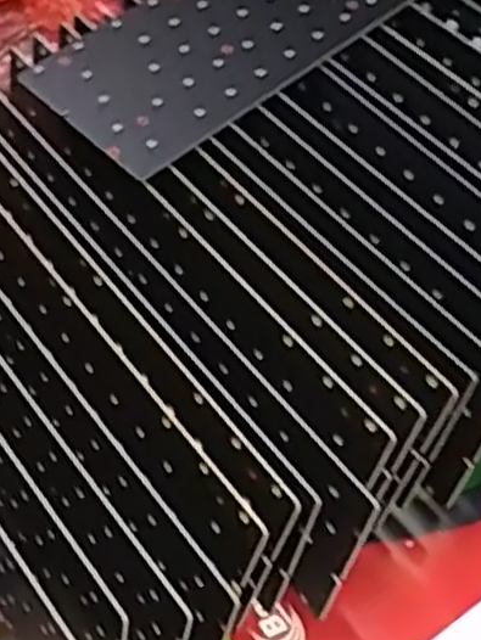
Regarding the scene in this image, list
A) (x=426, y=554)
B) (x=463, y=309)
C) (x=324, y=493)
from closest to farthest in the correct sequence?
(x=324, y=493)
(x=463, y=309)
(x=426, y=554)

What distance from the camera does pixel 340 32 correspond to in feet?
1.484

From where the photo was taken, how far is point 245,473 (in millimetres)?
323

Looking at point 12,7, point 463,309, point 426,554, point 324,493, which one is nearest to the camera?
point 324,493

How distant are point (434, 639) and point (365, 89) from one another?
0.852ft

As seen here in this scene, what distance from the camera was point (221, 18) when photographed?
45.5 cm

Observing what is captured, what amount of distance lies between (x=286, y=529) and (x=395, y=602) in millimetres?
113

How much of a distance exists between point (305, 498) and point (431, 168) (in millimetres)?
183

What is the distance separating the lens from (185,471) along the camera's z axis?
0.332 m

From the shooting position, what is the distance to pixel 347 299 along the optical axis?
35.9 centimetres

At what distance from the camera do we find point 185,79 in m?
0.432

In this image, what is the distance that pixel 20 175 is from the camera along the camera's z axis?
40.5 centimetres

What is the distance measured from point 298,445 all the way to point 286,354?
1.67 inches

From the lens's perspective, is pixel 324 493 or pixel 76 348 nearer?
pixel 324 493

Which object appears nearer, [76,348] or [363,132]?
[76,348]

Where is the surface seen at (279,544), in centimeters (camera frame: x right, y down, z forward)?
(1.4, 8.2, 32.3)

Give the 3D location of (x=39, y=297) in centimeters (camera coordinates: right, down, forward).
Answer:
(-8.7, -1.0, 38.2)

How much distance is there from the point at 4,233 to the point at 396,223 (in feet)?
0.566

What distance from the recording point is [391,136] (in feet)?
1.409

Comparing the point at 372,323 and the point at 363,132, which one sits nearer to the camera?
the point at 372,323

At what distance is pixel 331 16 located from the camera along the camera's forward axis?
1.498ft

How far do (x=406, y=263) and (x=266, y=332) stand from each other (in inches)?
2.72

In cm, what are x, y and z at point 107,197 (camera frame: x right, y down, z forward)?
(-6.3, -5.8, 42.7)
